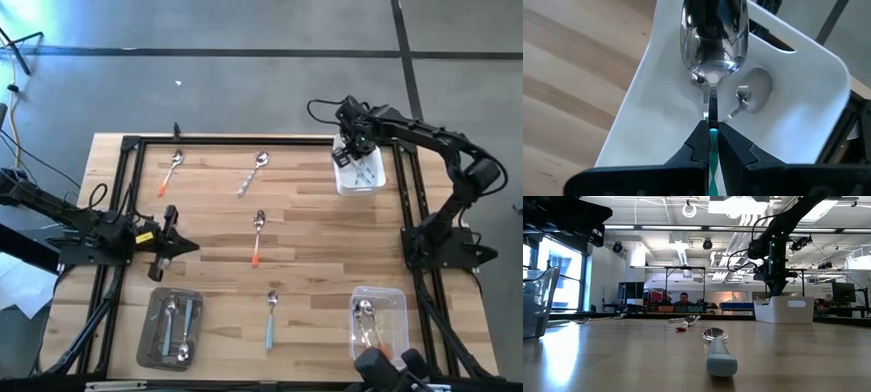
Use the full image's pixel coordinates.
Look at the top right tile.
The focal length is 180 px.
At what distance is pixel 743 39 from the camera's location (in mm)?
101

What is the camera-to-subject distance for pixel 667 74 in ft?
0.583

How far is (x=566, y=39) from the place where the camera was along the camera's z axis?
161 mm

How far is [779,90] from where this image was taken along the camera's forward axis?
171 millimetres

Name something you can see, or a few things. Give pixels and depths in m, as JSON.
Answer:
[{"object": "blue-handled spoon", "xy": [713, 32], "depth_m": 0.094}]

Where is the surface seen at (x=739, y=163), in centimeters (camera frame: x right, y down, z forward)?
(1.4, 2.3, 6.4)

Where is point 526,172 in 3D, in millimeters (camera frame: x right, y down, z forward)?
(-167, 72, 170)

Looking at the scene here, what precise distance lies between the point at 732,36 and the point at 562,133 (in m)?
0.182

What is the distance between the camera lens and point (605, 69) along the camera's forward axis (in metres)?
0.169

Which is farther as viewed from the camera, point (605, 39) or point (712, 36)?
point (605, 39)

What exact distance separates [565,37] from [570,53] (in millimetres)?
14

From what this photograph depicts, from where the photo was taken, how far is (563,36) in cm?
16.0

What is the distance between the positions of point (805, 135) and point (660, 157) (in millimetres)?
139

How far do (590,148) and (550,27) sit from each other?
0.387 ft

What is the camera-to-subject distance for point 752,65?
0.576 ft

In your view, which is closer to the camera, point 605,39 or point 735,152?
point 735,152

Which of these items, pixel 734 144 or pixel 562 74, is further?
pixel 562 74

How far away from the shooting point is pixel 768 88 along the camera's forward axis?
0.180 m
